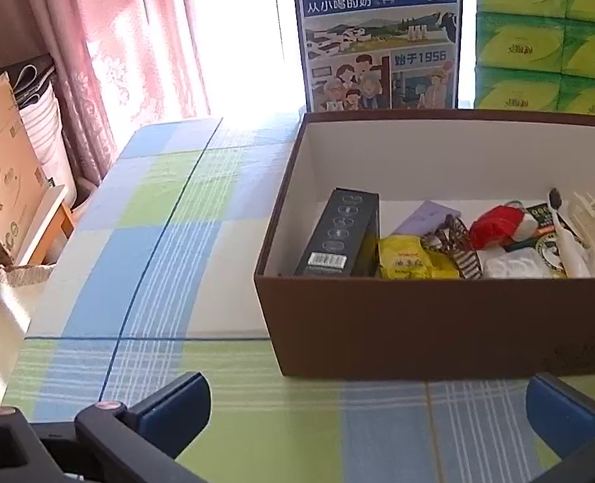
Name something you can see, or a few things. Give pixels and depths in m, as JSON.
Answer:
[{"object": "black carton", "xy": [340, 234], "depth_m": 0.399}, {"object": "milk carton", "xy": [379, 25], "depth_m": 0.574}, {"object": "checked tablecloth", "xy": [275, 442], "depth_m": 0.353}, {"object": "yellow packet", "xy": [412, 258], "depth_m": 0.443}, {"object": "toothbrush", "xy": [564, 234], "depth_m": 0.445}, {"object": "brown box", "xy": [470, 325], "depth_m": 0.317}]

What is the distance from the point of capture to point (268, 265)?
352 millimetres

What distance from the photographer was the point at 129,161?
721mm

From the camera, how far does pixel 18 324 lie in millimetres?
880

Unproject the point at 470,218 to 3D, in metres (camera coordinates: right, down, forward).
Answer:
(0.190, -0.027, 0.511)

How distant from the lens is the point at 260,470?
0.33 m

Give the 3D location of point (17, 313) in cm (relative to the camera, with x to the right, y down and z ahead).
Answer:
(-60.4, 14.4, 90.3)

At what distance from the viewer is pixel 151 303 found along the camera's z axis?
1.596ft

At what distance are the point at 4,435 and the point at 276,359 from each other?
30.9cm

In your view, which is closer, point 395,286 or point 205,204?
point 395,286

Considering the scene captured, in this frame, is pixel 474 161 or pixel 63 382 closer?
pixel 63 382

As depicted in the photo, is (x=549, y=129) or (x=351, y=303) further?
(x=549, y=129)

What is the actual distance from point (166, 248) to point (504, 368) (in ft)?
1.26

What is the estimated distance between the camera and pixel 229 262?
1.699 ft

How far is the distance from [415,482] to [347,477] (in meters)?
0.05

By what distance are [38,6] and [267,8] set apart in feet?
2.63

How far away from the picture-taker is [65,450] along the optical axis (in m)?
0.09

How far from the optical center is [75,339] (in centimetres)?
46.2
